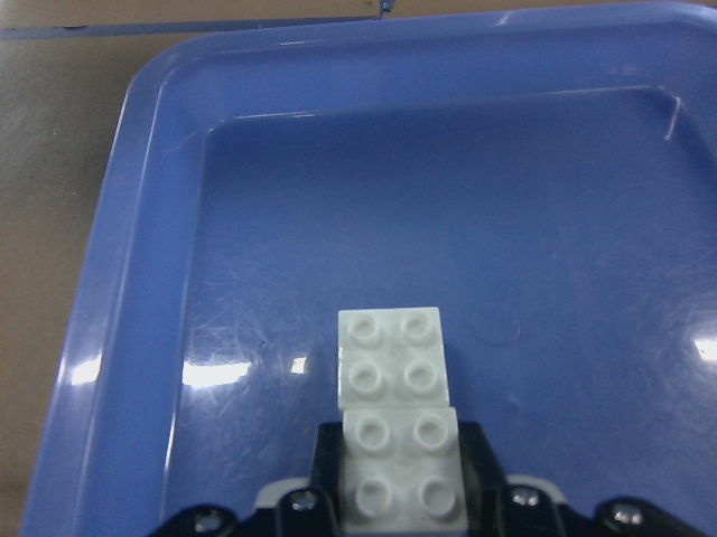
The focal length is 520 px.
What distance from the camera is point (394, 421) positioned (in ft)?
0.464

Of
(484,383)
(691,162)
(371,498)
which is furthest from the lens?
(691,162)

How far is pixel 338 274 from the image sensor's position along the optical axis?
19.5cm

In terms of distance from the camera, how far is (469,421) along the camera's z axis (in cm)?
16.4

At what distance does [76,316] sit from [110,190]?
1.94 inches

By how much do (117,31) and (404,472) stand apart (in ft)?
0.926

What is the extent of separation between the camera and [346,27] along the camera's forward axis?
0.227m

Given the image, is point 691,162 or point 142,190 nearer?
point 142,190

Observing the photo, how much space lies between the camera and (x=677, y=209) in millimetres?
205

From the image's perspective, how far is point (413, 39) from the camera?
8.83 inches

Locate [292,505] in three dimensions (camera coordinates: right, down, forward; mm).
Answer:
(-15, 51, 110)

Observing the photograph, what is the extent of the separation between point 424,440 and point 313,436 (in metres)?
0.041

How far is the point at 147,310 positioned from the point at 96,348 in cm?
2.4

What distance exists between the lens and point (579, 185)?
8.41 inches

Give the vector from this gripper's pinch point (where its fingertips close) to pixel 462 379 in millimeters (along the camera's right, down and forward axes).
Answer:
(21, -22, 12)

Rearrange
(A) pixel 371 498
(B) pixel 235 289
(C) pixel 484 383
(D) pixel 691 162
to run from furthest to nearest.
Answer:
1. (D) pixel 691 162
2. (B) pixel 235 289
3. (C) pixel 484 383
4. (A) pixel 371 498

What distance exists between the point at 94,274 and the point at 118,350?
2.7 centimetres

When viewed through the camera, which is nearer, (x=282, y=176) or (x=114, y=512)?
(x=114, y=512)

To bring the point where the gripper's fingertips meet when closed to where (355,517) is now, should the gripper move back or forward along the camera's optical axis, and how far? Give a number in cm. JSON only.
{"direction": "back", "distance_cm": 2.9}

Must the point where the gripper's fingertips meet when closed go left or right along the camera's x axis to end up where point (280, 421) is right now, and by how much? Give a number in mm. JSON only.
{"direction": "left", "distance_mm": 38}

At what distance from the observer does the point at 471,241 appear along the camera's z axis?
20.1 cm

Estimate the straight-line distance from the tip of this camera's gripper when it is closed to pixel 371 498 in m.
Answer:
0.030

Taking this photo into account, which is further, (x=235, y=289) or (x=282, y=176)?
(x=282, y=176)

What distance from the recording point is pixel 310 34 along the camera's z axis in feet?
0.740

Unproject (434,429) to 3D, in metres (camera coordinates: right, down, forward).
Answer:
(0.019, 0.044, 0.140)

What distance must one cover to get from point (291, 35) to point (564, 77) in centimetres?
12.6

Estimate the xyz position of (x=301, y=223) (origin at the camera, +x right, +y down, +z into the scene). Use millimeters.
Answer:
(-26, -17, 209)
